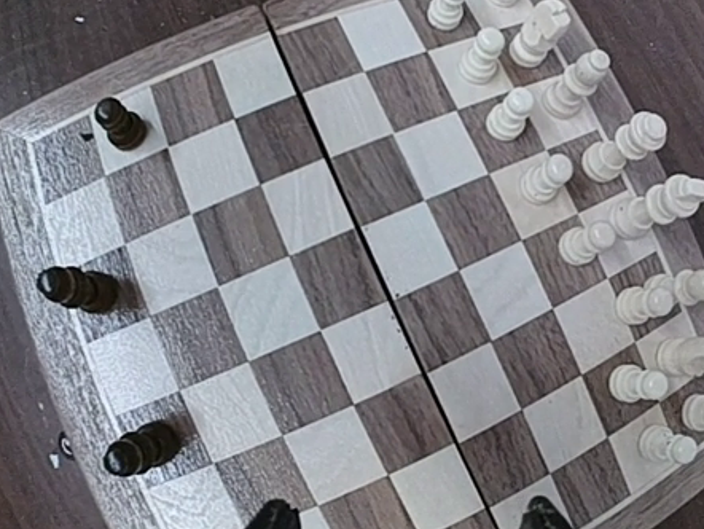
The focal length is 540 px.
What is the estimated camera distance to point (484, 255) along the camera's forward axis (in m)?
0.209

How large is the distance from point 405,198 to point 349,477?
110mm

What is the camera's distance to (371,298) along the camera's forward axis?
205mm

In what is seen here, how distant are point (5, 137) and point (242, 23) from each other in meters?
0.121

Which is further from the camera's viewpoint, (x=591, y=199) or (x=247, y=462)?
(x=591, y=199)

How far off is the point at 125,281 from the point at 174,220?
0.031 metres

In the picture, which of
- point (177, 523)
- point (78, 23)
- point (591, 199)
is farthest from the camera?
point (78, 23)

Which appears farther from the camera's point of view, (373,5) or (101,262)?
(373,5)

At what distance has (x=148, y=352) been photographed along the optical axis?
19.8 cm

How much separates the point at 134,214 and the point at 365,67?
113 mm

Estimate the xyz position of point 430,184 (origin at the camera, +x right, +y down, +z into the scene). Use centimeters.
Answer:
(3.1, -3.2, 21.2)

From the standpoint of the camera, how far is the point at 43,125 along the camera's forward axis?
209mm

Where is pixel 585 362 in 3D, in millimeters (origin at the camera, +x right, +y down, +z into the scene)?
(95, 41, 205)

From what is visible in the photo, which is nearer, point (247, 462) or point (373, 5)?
point (247, 462)

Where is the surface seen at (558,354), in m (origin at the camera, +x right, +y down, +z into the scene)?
(0.082, 0.037, 0.205)

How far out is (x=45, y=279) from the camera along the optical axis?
0.525ft

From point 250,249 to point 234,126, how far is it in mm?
51

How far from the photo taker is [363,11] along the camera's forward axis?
0.222 meters

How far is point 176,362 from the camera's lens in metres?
0.198

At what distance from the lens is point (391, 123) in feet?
0.706

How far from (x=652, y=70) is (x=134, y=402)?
0.305 m

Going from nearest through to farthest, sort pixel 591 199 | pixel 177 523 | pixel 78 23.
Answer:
pixel 177 523, pixel 591 199, pixel 78 23

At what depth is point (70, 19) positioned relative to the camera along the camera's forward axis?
0.243 metres
